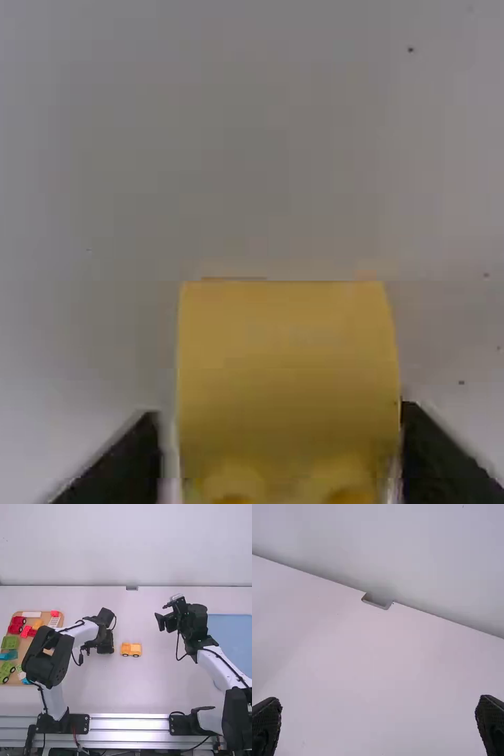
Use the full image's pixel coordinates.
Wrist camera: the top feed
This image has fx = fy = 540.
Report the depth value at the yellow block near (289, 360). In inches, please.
Roughly 3.0 inches.
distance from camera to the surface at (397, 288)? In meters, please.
Roughly 0.090 meters.
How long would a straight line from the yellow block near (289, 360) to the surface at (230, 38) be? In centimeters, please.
Roughly 4.4 centimeters.
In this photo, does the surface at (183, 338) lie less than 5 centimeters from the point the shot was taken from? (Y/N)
N.
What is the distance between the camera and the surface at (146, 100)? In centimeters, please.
Roughly 7.0 centimeters.
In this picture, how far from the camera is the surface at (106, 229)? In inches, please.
Roughly 3.2 inches.
